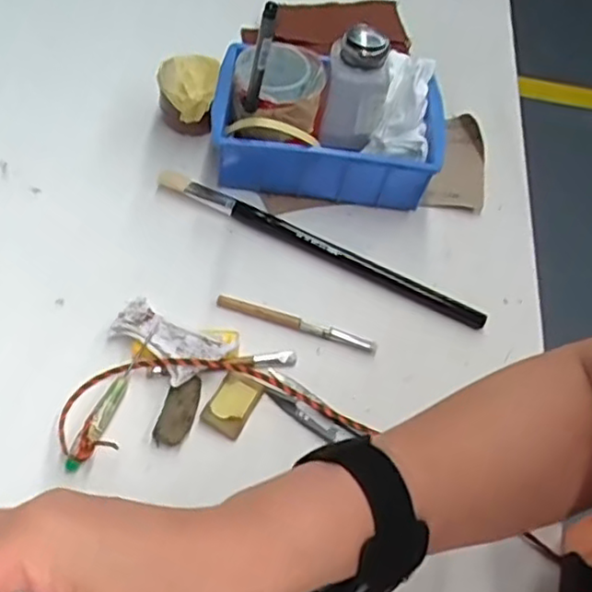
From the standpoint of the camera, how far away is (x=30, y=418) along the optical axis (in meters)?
0.463

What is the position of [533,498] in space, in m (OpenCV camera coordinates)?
(0.110, 0.094, 0.311)

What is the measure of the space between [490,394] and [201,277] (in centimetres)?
27.6

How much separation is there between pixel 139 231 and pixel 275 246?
116 mm

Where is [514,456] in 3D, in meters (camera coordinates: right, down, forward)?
(0.097, 0.071, 0.299)

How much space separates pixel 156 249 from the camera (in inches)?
21.66

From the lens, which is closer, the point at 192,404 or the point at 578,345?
the point at 578,345

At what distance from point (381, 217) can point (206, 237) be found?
156 millimetres

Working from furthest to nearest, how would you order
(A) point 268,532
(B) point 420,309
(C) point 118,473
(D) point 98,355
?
(B) point 420,309 → (D) point 98,355 → (C) point 118,473 → (A) point 268,532

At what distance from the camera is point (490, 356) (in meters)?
0.535

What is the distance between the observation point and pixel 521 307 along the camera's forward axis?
56.4 cm

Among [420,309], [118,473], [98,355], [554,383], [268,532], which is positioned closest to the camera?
[268,532]

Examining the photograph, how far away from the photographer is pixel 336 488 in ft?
0.875

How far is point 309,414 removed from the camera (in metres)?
0.482

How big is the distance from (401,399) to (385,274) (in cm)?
10.8

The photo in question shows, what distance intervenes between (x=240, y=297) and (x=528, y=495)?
28.2 cm

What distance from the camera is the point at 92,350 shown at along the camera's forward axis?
19.56 inches

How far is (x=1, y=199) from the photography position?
55.7cm

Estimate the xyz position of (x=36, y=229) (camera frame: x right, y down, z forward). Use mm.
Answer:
(-216, -55, 547)

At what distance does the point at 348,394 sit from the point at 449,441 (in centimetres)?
20.6

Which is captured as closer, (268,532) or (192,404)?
(268,532)

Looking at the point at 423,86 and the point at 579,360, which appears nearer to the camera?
the point at 579,360

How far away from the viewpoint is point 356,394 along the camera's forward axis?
19.87 inches
